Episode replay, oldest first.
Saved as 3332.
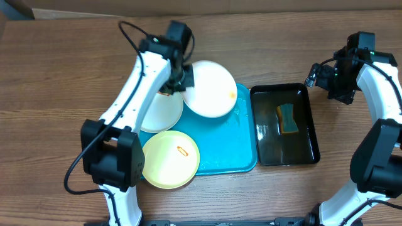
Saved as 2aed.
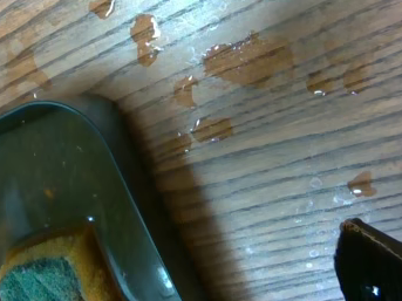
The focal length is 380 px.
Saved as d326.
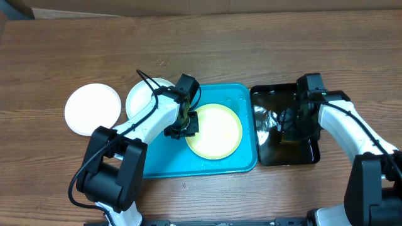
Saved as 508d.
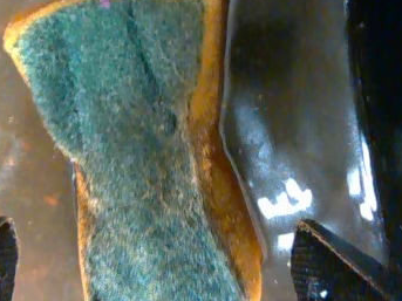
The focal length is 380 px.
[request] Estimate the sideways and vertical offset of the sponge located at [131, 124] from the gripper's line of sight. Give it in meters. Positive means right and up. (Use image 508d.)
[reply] (0.00, 0.03)
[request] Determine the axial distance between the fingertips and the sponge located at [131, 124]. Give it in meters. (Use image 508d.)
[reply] 0.01
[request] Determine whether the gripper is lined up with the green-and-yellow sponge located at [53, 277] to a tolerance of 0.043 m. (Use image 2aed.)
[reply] no
